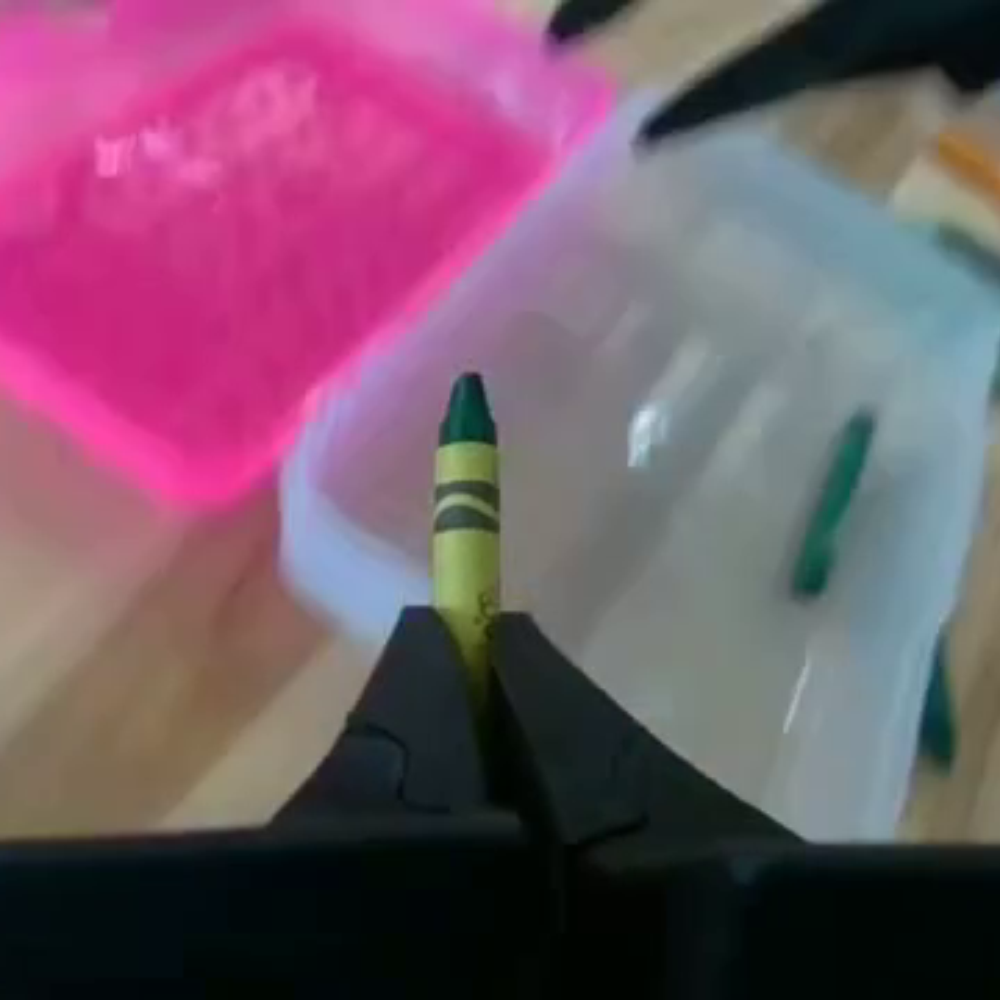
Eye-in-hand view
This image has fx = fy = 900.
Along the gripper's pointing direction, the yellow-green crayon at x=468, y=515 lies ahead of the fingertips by 9 millimeters.
